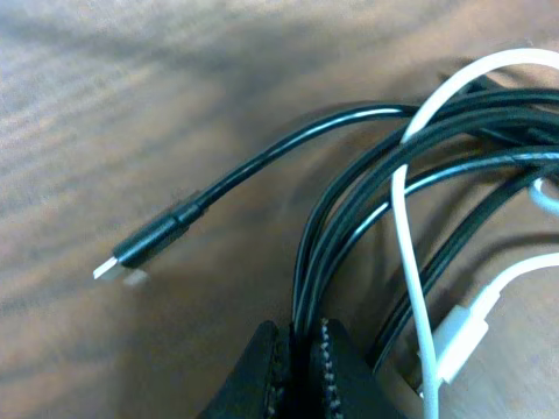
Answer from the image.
point 98,100 further than 50 mm from cam
Answer in JSON.
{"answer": true}
How far does the camera sit from point 516,400? I need it in millimeters. Answer in JSON.
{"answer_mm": 91}
Identify the one closer to the camera: point 54,113 or point 354,238. Answer in JSON.
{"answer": "point 354,238"}
camera to point 360,155 distance pls
I need it in millimeters. Answer in JSON.
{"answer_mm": 105}
Depth of point 233,109 from the viewer? I need it in millimeters. Answer in JSON.
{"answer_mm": 124}
Depth reading at point 113,363? I need it in millimeters. Answer in JSON.
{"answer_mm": 105}
Point 516,400 to point 354,238, how far? I need it in millimeters. Answer in JSON.
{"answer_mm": 58}
